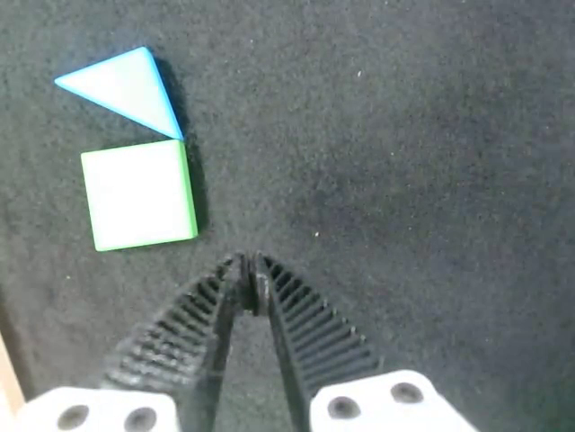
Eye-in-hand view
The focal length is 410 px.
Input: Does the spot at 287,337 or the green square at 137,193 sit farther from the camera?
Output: the green square at 137,193
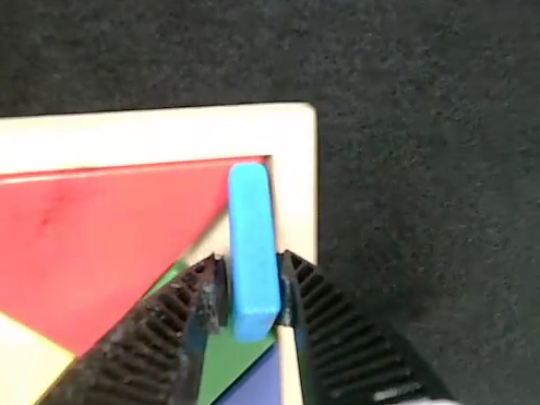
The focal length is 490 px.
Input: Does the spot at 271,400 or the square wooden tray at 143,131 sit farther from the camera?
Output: the spot at 271,400
